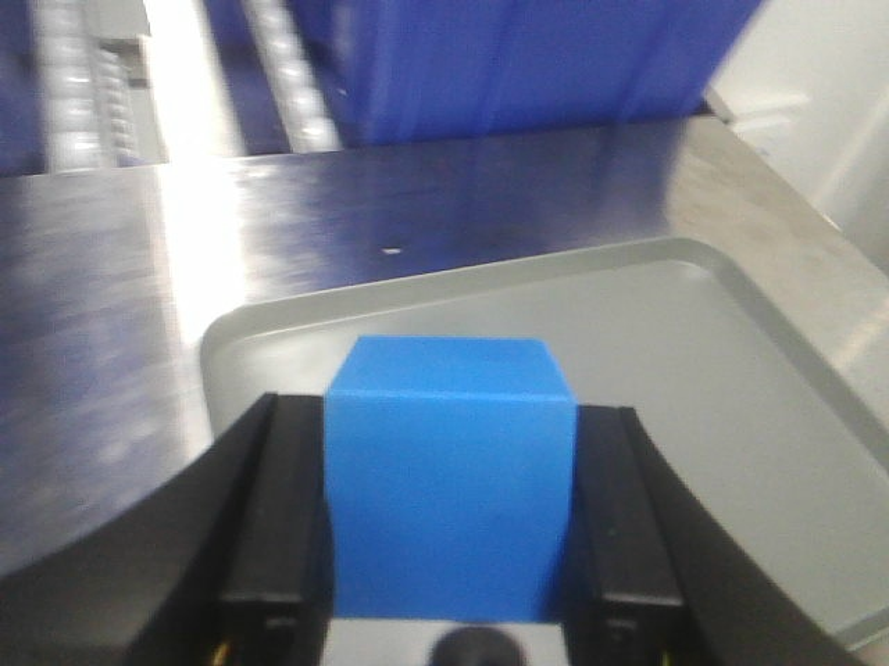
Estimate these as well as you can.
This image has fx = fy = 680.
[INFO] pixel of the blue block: [447, 479]
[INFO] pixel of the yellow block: not in the image
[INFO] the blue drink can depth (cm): no blue drink can in this image
